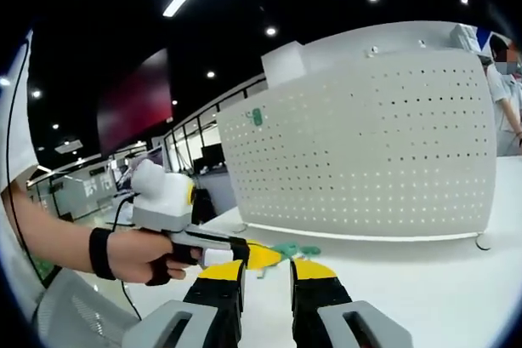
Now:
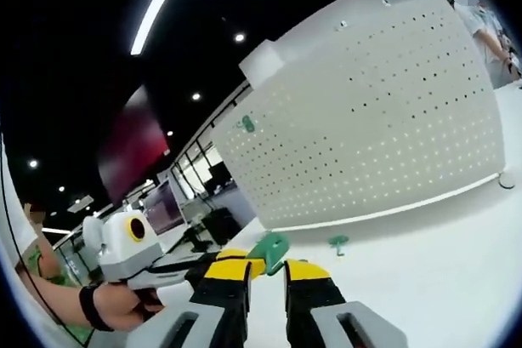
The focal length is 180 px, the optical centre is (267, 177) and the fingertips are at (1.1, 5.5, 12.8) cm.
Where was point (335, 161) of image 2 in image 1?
[329, 176]
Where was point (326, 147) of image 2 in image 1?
[325, 161]
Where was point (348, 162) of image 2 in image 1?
[340, 180]
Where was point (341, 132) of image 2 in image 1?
[343, 151]
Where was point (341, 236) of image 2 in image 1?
[314, 247]
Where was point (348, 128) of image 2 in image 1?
[351, 150]
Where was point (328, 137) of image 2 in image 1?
[329, 152]
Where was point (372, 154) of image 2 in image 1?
[365, 180]
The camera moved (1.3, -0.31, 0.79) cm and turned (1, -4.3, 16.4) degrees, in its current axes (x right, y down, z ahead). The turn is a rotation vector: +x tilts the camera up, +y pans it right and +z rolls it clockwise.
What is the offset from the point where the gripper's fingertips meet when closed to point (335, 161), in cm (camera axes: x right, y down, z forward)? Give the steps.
Match in image 1: (329, 176)
Lens distortion: small
Without the rotation = (329, 176) rotated by (-1, 4.3, -16.4) degrees = (342, 159)
Parallax in x = 342 − 335 = 7 px, too small to triangulate
Depth by eye ≈ 34.7 cm
Right of the camera ≈ 13.8 cm
Down from the camera ≈ -3.3 cm
From the fingertips = (right, down, depth) − fingertips = (13.8, -3.3, 34.7) − (1.1, 5.5, 12.8) = (12.7, -8.8, 21.9) cm
Between the fingers? no
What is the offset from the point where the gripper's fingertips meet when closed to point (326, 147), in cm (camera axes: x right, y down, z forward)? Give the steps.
Match in image 1: (325, 161)
Lens distortion: small
Without the rotation = (325, 161) rotated by (-1, 4.3, -16.4) degrees = (333, 146)
Parallax in x = 333 − 326 = 7 px, too small to triangulate
Depth by eye ≈ 34.5 cm
Right of the camera ≈ 12.0 cm
Down from the camera ≈ -6.0 cm
From the fingertips = (right, down, depth) − fingertips = (12.0, -6.0, 34.5) − (1.1, 5.5, 12.8) = (10.9, -11.5, 21.7) cm
Between the fingers? no
